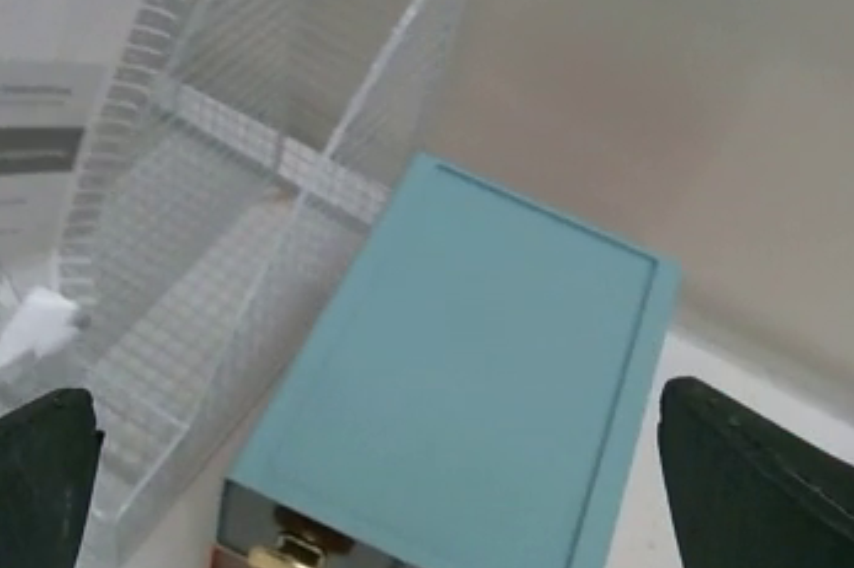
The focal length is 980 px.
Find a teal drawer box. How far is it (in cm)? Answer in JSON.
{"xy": [424, 480], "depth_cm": 42.1}
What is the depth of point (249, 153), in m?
0.729
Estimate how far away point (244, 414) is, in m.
0.586
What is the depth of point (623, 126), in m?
0.649
